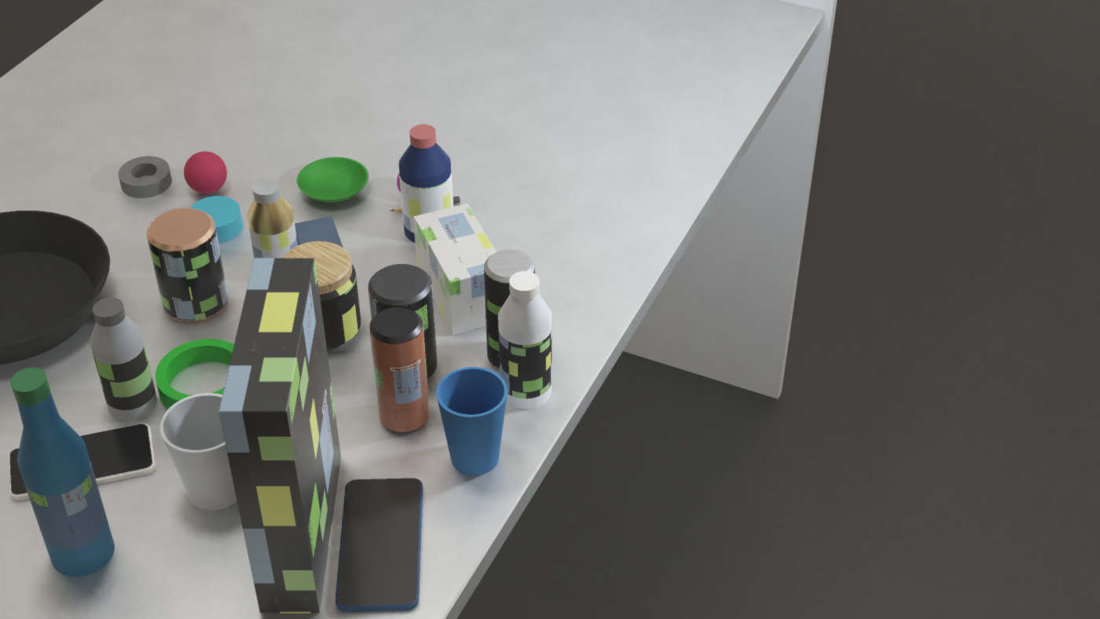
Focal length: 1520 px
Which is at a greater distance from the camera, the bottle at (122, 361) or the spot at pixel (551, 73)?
spot at pixel (551, 73)

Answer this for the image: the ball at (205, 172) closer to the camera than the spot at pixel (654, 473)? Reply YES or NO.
YES

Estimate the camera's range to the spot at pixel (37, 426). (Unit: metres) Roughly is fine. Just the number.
1.3

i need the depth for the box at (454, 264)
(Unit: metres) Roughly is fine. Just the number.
1.7

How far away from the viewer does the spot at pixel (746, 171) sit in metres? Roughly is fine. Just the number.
2.5

